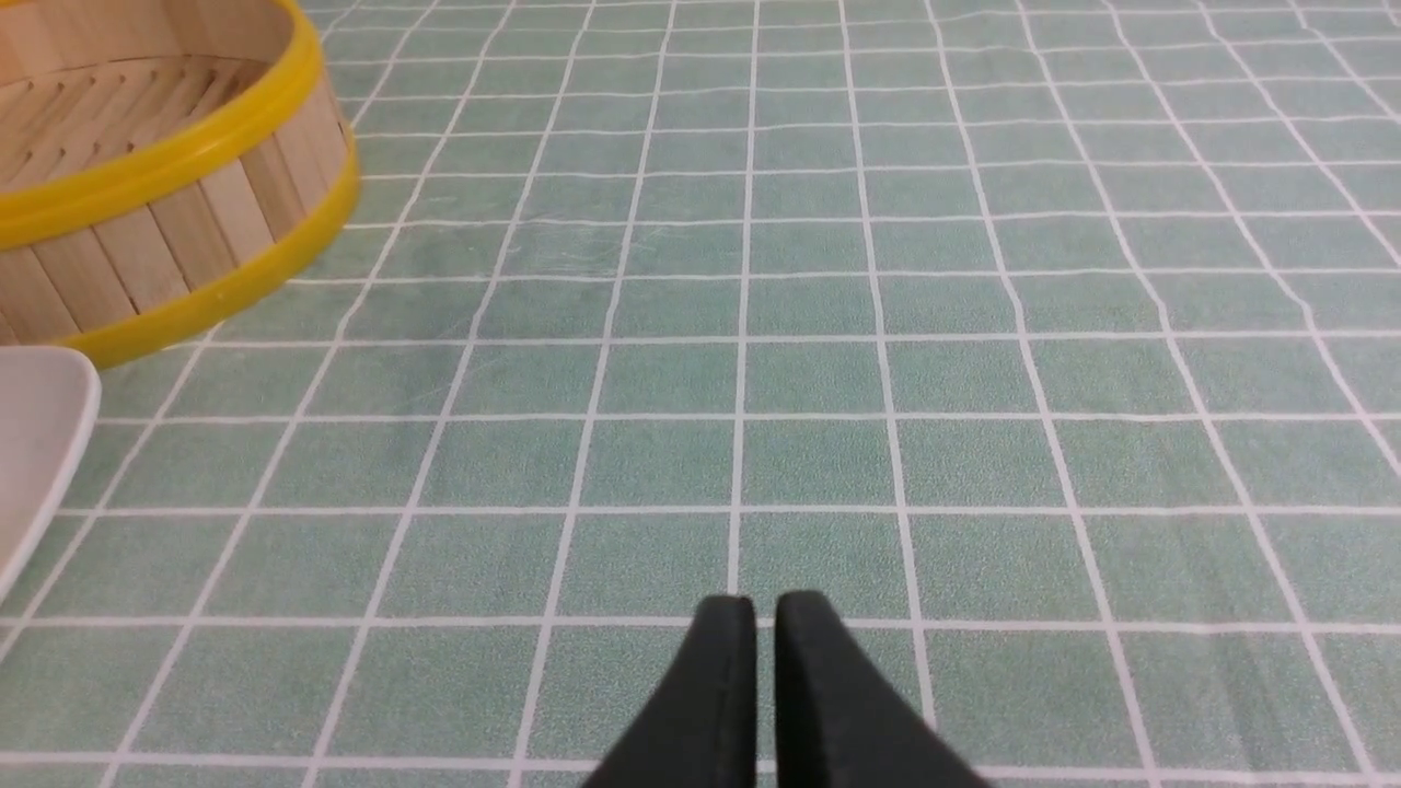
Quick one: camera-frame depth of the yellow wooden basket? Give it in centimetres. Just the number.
33.2

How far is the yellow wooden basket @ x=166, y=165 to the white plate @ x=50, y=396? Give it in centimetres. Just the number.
8.4

